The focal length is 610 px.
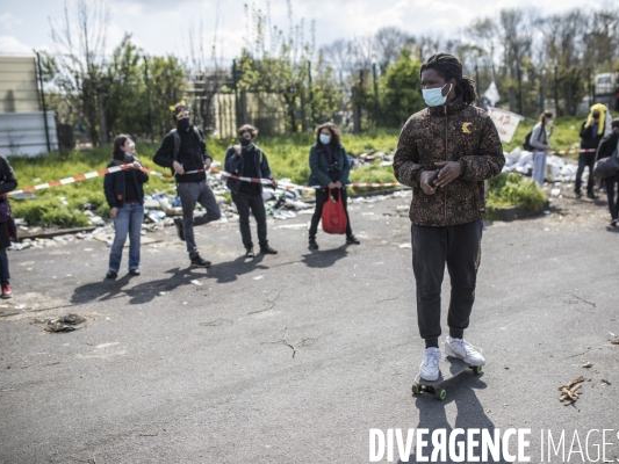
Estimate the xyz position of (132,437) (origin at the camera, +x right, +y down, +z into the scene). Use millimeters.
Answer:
(-1108, 1295, 3863)

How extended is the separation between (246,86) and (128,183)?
13.4m

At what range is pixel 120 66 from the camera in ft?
63.1

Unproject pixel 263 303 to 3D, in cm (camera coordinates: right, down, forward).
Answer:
(-52, 80, 683)

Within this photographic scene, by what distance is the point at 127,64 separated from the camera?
1925cm

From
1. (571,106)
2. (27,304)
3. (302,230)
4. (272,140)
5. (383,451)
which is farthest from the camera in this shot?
(571,106)

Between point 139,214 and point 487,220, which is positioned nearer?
point 139,214

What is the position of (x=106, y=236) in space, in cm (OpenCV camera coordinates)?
(-379, 8, 1149)

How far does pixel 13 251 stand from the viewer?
10.5 m

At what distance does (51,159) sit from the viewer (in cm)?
1615

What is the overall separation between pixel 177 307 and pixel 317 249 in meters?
3.27

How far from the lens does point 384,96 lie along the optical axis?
23.7m

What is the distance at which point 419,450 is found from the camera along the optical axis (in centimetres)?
355

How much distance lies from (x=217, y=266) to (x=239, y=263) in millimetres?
320

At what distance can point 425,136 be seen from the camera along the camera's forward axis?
4.18 metres

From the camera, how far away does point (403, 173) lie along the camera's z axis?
422cm

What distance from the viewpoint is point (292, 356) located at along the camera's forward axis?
512 centimetres

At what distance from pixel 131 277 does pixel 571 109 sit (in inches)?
1050

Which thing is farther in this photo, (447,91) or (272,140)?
(272,140)

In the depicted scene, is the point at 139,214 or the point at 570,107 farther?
the point at 570,107

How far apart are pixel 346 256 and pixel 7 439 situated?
5.72m

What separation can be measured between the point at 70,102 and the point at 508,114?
1319 cm

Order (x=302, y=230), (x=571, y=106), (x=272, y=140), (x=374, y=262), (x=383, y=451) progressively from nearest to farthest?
(x=383, y=451)
(x=374, y=262)
(x=302, y=230)
(x=272, y=140)
(x=571, y=106)
